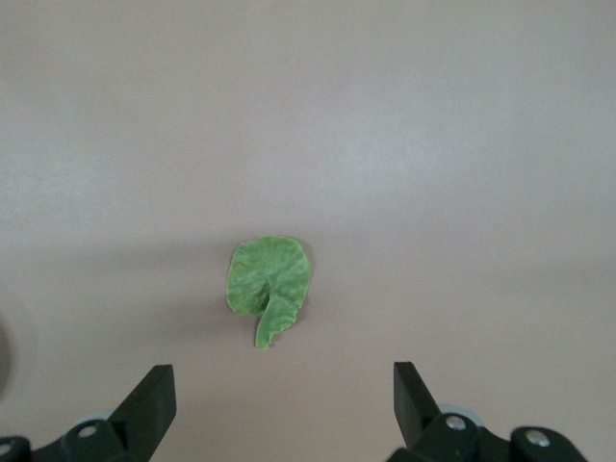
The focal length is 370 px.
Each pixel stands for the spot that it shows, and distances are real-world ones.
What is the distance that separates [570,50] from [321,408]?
548 millimetres

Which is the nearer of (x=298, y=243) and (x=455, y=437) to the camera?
(x=455, y=437)

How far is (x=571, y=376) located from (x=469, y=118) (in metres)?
0.367

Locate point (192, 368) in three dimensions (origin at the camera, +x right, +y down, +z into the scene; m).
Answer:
(-0.156, 0.180, 0.491)

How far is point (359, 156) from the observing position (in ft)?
1.513

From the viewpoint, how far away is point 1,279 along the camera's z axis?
0.478m

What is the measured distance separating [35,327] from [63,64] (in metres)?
0.338

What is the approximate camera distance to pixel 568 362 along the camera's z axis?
1.606 ft

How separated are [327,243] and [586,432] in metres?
0.436

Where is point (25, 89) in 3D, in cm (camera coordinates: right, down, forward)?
(-35.0, -17.5, 45.3)

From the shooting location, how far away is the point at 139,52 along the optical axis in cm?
44.8

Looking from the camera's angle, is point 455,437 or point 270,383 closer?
point 455,437

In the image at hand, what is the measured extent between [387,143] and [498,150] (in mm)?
138

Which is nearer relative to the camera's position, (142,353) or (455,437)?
(455,437)

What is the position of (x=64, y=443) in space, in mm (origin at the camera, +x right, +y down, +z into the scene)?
(-66, 57, 99)

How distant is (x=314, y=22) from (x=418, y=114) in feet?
0.547

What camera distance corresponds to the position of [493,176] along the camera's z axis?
1.520 feet

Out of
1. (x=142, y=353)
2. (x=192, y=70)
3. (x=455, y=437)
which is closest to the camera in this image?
(x=455, y=437)

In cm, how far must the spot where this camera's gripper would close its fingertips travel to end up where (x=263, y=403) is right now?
37.6

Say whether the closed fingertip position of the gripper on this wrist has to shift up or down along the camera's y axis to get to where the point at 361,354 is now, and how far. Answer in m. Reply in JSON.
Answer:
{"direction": "down", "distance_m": 0.101}

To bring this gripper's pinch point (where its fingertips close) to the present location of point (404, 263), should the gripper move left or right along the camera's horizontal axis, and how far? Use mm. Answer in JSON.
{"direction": "right", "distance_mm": 131}

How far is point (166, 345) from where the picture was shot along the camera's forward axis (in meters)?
0.488

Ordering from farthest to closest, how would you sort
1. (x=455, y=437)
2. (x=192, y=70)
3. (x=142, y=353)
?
(x=142, y=353), (x=192, y=70), (x=455, y=437)

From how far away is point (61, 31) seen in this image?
1.463 ft

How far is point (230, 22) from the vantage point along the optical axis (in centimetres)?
44.5

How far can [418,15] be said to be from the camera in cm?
44.3

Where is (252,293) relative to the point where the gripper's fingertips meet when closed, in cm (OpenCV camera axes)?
(-6.3, 1.8, 31.4)
